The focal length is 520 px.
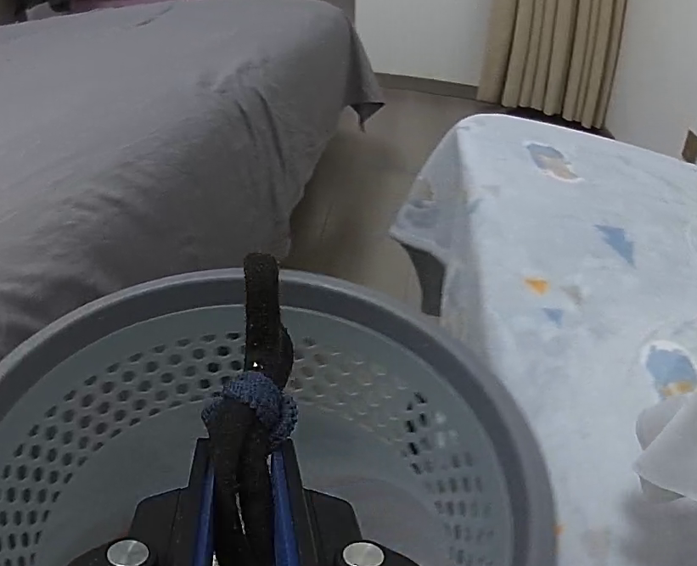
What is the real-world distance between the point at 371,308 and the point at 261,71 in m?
0.521

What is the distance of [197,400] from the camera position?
12.29 inches

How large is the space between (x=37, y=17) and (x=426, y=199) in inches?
71.05

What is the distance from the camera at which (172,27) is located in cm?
84.2

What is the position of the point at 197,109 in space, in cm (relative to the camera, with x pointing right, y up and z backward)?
(-15.4, 18.7, -51.7)

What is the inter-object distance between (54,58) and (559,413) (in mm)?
847

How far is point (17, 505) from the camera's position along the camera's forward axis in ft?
0.677

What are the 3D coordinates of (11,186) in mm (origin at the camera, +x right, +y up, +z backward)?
(-258, 82, -341)

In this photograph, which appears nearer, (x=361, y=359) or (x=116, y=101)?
(x=361, y=359)

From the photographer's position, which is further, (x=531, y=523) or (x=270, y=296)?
(x=531, y=523)

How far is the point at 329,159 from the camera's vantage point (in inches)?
58.86

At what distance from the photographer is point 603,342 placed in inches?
11.35

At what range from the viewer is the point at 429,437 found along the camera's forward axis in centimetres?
26.4

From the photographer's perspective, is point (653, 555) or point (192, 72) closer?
point (653, 555)

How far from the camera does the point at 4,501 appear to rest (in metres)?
0.197

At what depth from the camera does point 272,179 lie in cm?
68.6

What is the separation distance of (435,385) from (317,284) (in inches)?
3.16
